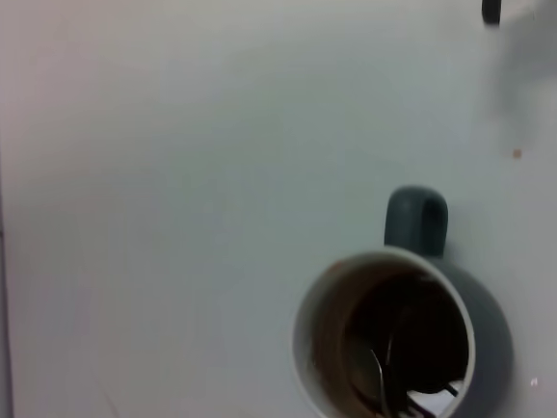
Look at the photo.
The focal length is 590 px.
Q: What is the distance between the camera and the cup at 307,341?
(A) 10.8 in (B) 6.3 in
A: (A) 10.8 in
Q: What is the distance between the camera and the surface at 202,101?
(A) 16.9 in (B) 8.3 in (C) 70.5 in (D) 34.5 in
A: (A) 16.9 in
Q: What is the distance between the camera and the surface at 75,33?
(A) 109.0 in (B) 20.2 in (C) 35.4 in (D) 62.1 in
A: (B) 20.2 in
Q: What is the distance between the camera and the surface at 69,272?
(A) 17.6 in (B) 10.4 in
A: (A) 17.6 in
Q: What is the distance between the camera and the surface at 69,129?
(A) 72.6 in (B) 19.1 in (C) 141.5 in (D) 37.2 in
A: (B) 19.1 in
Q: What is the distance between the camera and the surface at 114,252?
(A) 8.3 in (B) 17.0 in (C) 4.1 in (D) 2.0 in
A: (B) 17.0 in
